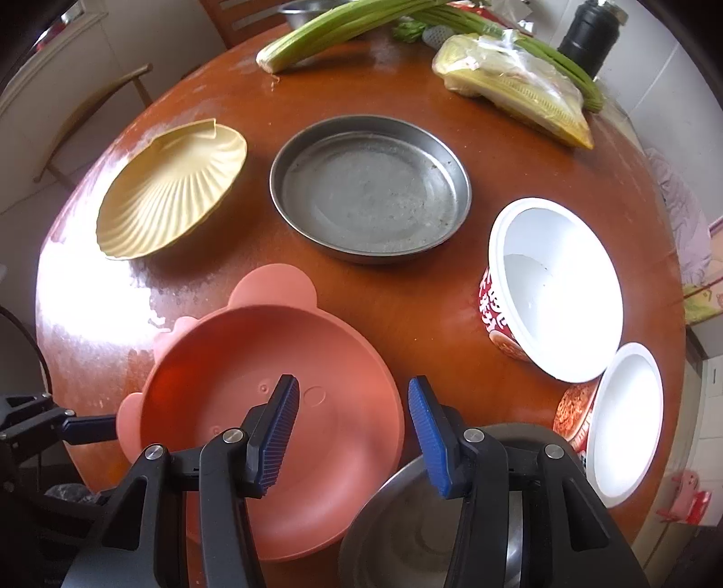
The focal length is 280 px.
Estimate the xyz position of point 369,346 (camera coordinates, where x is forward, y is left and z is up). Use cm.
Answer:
(13.0, -0.6, -1.7)

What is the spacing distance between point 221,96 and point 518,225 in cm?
34.3

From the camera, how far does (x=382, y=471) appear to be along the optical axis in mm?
117

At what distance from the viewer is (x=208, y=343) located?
0.447 ft

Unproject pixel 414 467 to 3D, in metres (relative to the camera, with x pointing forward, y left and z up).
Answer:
(0.102, -0.024, -0.066)

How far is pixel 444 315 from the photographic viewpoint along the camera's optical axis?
0.167m

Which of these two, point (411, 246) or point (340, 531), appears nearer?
point (340, 531)

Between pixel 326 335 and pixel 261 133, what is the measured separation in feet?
0.658

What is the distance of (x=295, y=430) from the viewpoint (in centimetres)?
14.1

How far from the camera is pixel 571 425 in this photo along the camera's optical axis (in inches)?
4.87

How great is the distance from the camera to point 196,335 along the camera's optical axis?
0.132 m

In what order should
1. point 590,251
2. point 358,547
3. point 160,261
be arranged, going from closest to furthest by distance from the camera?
point 358,547
point 590,251
point 160,261

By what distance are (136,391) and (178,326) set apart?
76 mm

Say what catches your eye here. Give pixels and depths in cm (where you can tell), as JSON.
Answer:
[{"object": "pink bear-shaped plate", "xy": [253, 398]}, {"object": "yellow shell plate", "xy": [171, 190], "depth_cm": 18.1}, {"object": "white-lined noodle bowl", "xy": [551, 284], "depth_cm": 16.8}, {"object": "round metal pan", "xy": [371, 185], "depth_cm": 19.1}, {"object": "wooden chair", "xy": [99, 104]}, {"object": "steel bowl", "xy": [424, 533], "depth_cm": 12.7}]

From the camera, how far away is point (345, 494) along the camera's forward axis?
0.121m

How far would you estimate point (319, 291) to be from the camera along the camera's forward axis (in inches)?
6.62

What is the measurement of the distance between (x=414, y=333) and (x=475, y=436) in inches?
3.67
